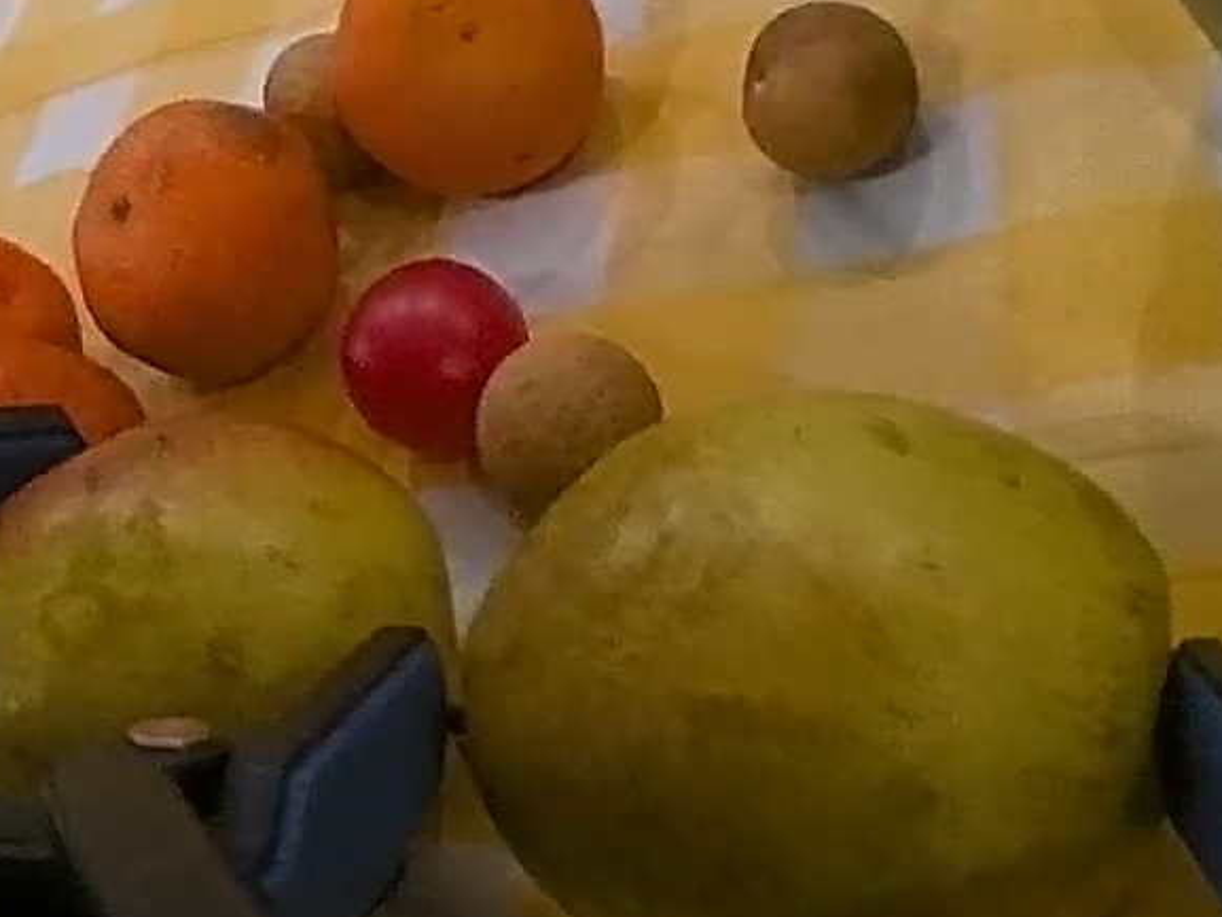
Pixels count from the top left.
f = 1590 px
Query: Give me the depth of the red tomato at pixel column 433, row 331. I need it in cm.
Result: I'd say 22.1 cm.
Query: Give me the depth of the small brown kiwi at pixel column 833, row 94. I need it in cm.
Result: I'd say 22.5 cm.
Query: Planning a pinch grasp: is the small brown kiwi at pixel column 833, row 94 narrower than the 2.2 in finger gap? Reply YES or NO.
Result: YES
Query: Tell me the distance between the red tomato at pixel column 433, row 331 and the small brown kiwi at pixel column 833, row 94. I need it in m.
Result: Around 0.066 m.
